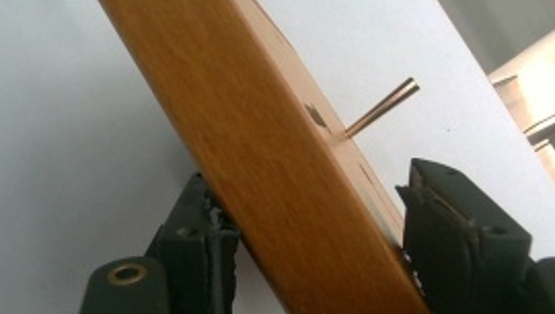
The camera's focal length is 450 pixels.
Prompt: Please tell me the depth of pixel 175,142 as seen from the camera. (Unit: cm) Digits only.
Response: 20

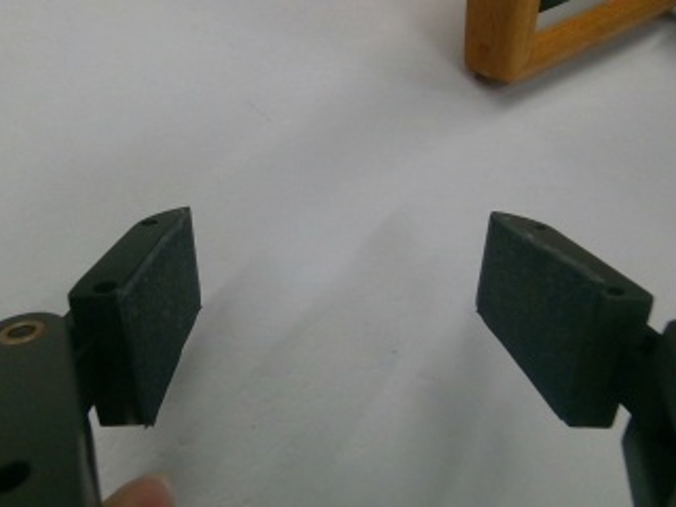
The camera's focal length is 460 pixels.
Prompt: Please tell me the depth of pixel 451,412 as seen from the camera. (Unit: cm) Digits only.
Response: 12

